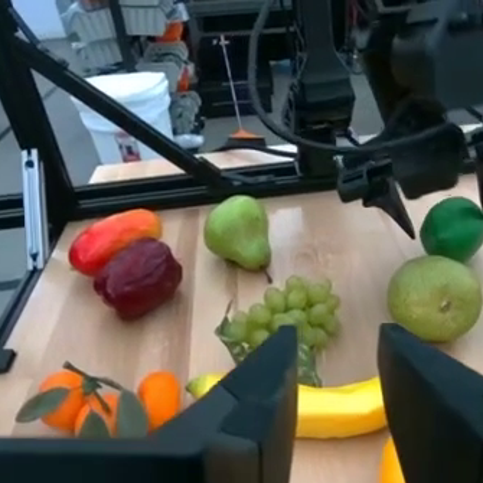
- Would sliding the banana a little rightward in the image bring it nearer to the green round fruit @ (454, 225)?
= yes
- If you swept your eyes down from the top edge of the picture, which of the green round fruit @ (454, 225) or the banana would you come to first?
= the green round fruit
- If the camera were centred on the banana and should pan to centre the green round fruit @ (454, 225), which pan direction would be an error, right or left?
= left
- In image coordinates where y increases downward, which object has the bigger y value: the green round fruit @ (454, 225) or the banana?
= the banana
